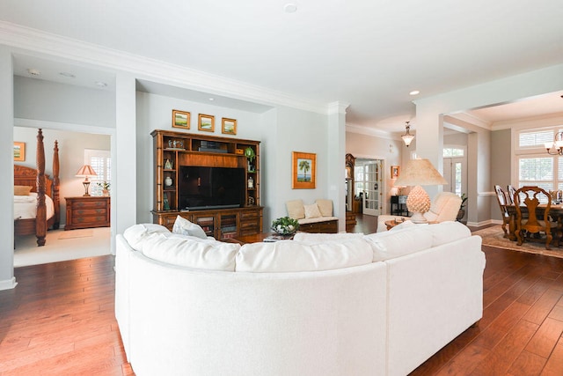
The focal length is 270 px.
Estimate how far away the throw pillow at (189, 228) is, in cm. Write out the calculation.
Edge pixels: (174, 221), (207, 238)
Actual size ≈ 31.5 cm
Apparent size = √((207 − 174)² + (238 − 221)²) = 37 px
Distance = focal length × actual size / apparent size = 270 × 31.5 / 37 = 229.9 cm
